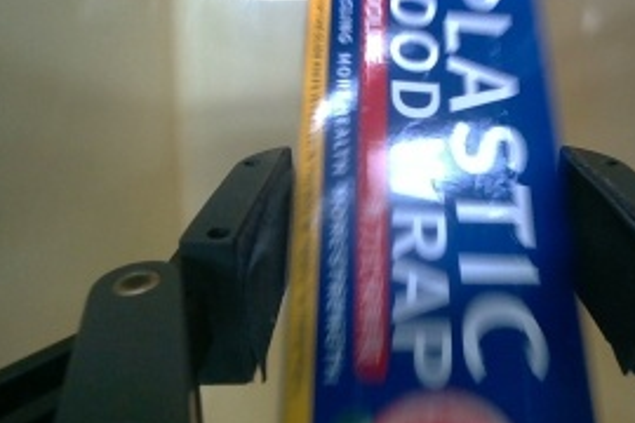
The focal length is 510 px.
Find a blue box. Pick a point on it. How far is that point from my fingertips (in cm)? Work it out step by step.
Where the fingertips would meet: at (420, 186), depth ≈ 11.4 cm
Blue box: at (443, 224), depth ≈ 8.9 cm
Forward = object depth − fingertip depth = 8.9 − 11.4 = -2.5 cm
Right of the fingertips ≈ 0.2 cm
Down from the fingertips ≈ 0.5 cm
Straight-line distance = √(forward² + right² + down²) = √((-2.5)² + 0.2² + 0.5²) = 2.6 cm
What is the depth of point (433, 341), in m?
0.08
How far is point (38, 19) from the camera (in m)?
0.12
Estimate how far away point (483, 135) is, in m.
0.10
